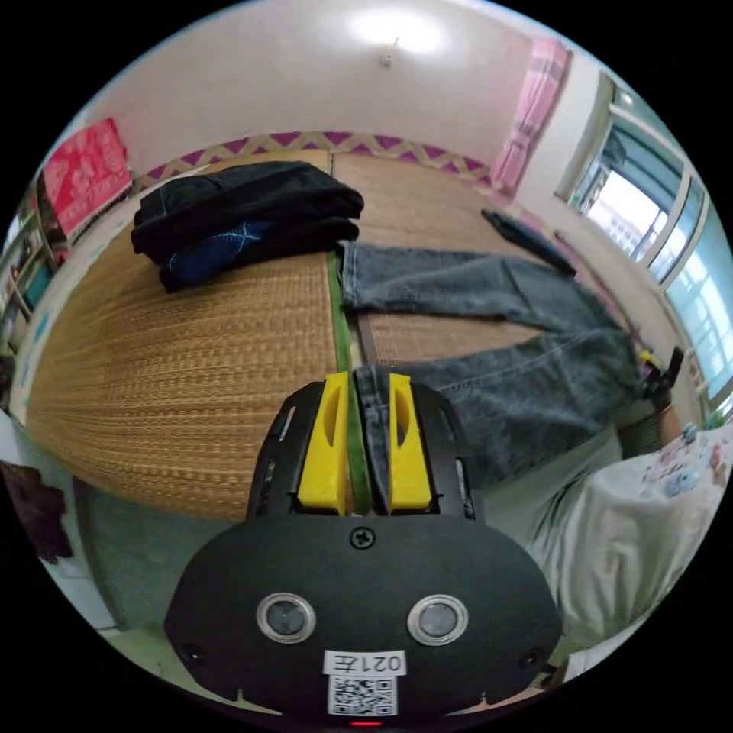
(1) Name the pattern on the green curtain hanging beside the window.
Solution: The curtain is pink, with a checked pattern.
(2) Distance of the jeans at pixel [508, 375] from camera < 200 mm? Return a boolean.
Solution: false
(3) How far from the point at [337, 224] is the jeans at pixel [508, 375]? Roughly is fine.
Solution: 453 mm
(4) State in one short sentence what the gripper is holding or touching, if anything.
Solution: The end of a grey trouser leg is between the gripper's yellow jaws.
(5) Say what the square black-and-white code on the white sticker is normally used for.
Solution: Being scanned to read information
